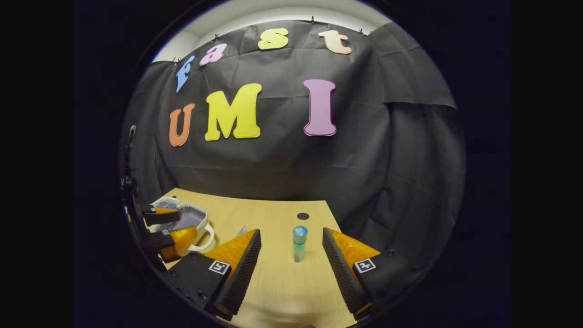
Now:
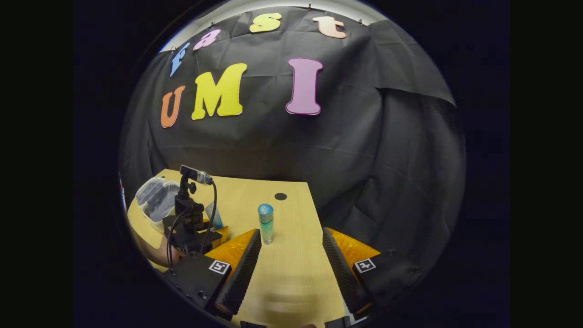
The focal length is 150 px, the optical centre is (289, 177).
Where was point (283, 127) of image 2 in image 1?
[301, 148]
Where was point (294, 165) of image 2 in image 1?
[313, 184]
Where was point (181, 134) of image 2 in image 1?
[193, 154]
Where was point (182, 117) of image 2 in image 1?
[194, 136]
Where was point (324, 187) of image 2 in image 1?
[342, 203]
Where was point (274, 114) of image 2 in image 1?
[292, 136]
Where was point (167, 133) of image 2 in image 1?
[177, 152]
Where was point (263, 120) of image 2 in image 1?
[280, 142]
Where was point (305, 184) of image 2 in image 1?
[324, 202]
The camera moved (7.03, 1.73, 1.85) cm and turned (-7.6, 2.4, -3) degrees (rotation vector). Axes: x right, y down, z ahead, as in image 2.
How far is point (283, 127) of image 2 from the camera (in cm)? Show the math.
Match in image 1: (301, 148)
Lens distortion: too large to triangulate
Depth: about 70.3 cm
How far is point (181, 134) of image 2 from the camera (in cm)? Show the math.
Match in image 1: (193, 154)
Lens distortion: too large to triangulate
Depth: about 70.3 cm
